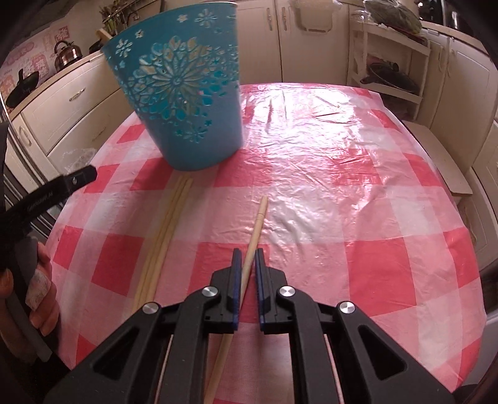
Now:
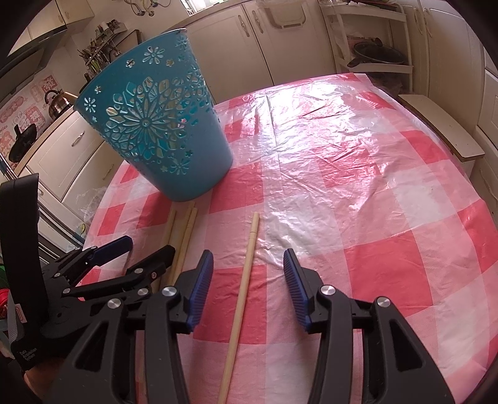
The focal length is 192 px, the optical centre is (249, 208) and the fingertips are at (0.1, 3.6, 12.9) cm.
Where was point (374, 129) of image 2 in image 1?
[380, 144]
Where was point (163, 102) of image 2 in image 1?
[200, 66]
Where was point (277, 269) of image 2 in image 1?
[280, 250]
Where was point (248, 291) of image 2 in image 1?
[250, 269]
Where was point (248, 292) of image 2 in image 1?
[249, 270]
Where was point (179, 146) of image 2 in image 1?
[201, 114]
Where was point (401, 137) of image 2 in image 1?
[403, 157]
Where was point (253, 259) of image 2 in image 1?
[258, 238]
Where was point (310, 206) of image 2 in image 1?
[316, 198]
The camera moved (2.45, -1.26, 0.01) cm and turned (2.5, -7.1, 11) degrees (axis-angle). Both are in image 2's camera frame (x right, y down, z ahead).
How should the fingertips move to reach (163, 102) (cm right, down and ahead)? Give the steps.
Match in image 1: (200, 66)
Lens distortion: noticeable, but triangulation still works here
Corrected for the turn = (200, 66) rotated by (-2.5, 7.1, -11) degrees = (202, 91)
Disparity in x = 202 - 163 = 39 px
Pixels from centre = 202 - 249 = -47 px
Depth = (focal length * move right - pixels from centre * move ahead) / disparity = (192 * 2.45 - (-47) * 0.01) / 39 = (470.4 - (-0.47)) / 39 = 470.87 / 39 = 12.1 cm
Right of the camera: about -6.6 cm
Down from the camera: about -8.2 cm
From the fingertips = (right, down, depth) - fingertips = (-6.6, -8.2, 12.1) - (0.1, 3.6, 12.9) = (-6.7, -11.8, -0.8) cm
Is that point where the fingertips would close? no
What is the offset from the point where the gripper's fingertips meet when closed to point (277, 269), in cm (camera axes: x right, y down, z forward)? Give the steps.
Match in image 1: (280, 250)
Lens distortion: small
Corrected for the turn = (280, 250) rotated by (-2.5, 7.1, -11) degrees = (314, 251)
Disparity in x = 314 - 277 = 37 px
Pixels from centre = 314 - 249 = 65 px
Depth = (focal length * move right - pixels from centre * move ahead) / disparity = (192 * 2.45 - 65 * 0.01) / 37 = (470.4 - 0.65) / 37 = 469.75 / 37 = 12.7 cm
Right of the camera: about 1.9 cm
Down from the camera: about 4.2 cm
From the fingertips = (right, down, depth) - fingertips = (1.9, 4.2, 12.7) - (0.1, 3.6, 12.9) = (1.8, 0.6, -0.2) cm
Is that point where the fingertips would close? yes
